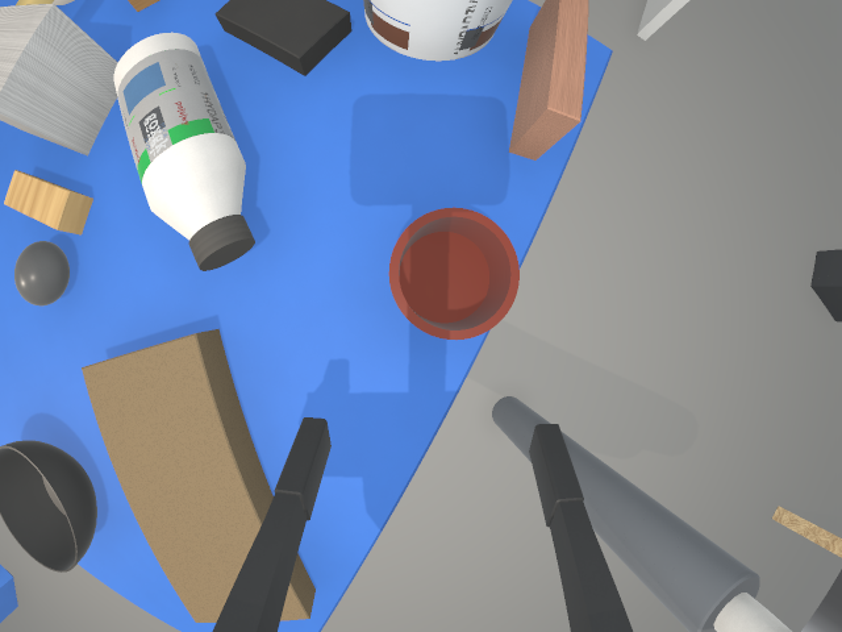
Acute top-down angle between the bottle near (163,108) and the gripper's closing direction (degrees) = 61
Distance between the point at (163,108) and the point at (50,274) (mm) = 120
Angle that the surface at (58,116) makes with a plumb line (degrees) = 0
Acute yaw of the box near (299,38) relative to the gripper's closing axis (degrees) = 35
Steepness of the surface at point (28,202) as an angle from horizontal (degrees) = 0
